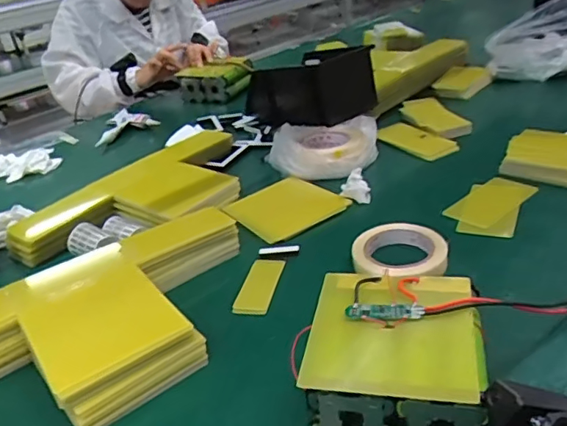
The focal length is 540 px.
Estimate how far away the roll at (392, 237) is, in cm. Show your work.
Endpoints: (350, 250), (449, 250)
Physical span ≈ 12.1 cm
Span in the image = 449 - 350 = 99 px
Depth = focal length · physical span / span in the image = 540 · 12.1 / 99 = 66.0 cm
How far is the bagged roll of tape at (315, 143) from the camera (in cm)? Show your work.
Endpoints: (265, 159), (377, 146)
Physical span ≈ 19.5 cm
Span in the image = √((377 - 265)² + (159 - 146)²) = 113 px
Depth = focal length · physical span / span in the image = 540 · 19.5 / 113 = 93.2 cm
